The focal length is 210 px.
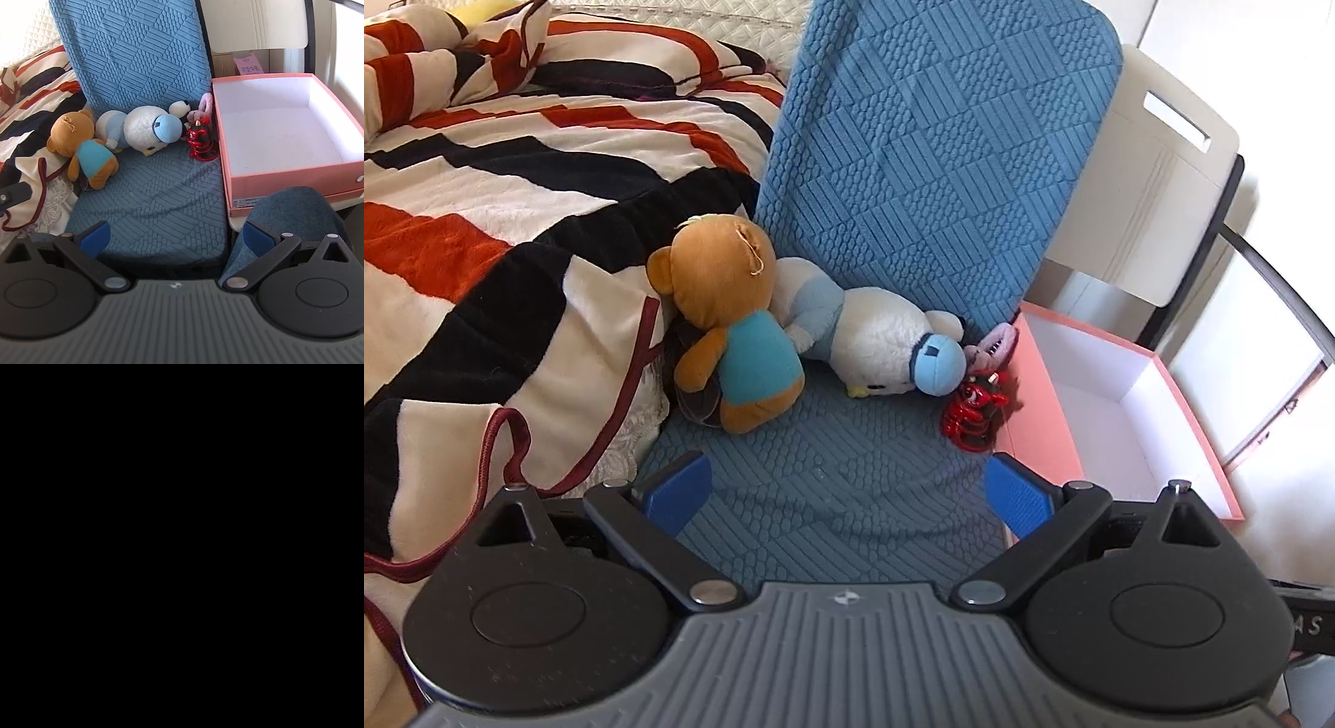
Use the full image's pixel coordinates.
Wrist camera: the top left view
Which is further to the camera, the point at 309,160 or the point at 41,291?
the point at 309,160

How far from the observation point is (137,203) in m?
0.434

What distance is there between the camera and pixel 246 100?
1.652 ft

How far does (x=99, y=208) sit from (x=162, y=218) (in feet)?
0.512

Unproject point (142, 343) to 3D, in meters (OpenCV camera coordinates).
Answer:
(-0.008, 0.037, 0.036)

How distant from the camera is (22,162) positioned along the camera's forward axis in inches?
14.02

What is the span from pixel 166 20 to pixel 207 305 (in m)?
0.496

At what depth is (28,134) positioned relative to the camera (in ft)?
1.357

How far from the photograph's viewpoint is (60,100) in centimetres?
50.3

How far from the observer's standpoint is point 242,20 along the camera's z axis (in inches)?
15.26

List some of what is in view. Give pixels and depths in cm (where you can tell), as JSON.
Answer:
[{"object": "small pink plush", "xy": [202, 107], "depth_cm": 48.2}, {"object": "blue cap", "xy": [169, 129], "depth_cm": 43.7}, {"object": "blue cushioned chair seat", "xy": [151, 196], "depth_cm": 43.8}, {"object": "red toy", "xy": [200, 137], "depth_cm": 43.9}, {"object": "blue denim knee", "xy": [294, 218]}, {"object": "empty pink box", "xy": [285, 123], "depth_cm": 48.2}]

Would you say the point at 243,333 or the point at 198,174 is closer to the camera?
the point at 243,333

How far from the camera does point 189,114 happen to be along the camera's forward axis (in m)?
0.475

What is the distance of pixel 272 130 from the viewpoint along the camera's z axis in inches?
18.77

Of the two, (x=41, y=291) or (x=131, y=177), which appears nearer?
(x=41, y=291)

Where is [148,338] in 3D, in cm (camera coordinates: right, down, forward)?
(-0.7, 3.6, 3.7)

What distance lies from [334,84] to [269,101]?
281 mm

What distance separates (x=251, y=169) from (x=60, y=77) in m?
0.745
